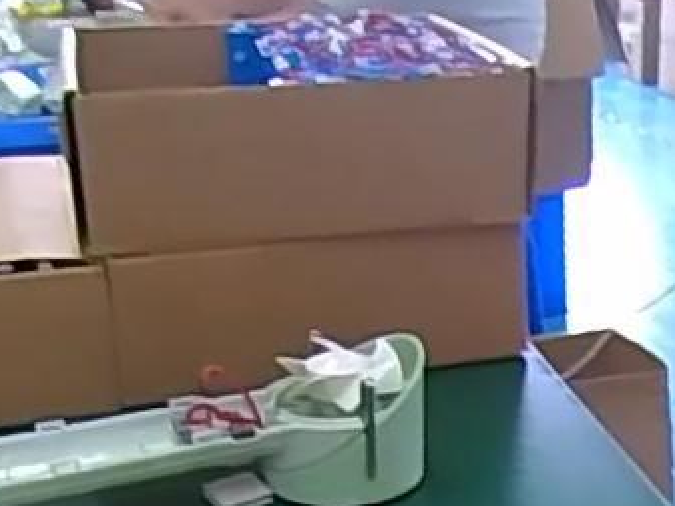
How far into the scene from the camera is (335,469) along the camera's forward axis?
46.7cm

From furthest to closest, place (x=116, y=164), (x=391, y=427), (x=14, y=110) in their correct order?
(x=14, y=110) → (x=116, y=164) → (x=391, y=427)

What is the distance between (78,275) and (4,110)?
2.468 feet

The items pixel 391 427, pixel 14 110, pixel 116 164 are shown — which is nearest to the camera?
pixel 391 427

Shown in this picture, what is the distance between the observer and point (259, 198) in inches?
21.71

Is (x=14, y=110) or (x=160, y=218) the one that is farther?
(x=14, y=110)

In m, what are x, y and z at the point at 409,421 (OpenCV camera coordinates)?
(0.027, 0.064, 0.480)

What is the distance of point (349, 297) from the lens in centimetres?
59.6

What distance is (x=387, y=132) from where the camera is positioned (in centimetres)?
56.2

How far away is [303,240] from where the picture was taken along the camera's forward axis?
562mm

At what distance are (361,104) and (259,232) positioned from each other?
0.231 ft

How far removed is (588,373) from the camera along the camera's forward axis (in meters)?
1.535

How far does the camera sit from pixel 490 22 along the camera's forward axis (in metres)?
1.940

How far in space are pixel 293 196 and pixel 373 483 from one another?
0.471ft

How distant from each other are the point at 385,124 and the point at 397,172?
0.87 inches

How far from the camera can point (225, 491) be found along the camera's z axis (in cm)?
48.5

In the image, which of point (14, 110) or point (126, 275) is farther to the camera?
point (14, 110)

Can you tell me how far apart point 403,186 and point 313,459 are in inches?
5.96

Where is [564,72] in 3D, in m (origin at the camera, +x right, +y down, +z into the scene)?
(0.493, -0.390, 2.774)

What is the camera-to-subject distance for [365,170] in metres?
0.563

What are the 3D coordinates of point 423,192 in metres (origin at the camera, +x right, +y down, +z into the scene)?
(0.038, -0.027, 0.569)

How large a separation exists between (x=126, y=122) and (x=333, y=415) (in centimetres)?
14.9
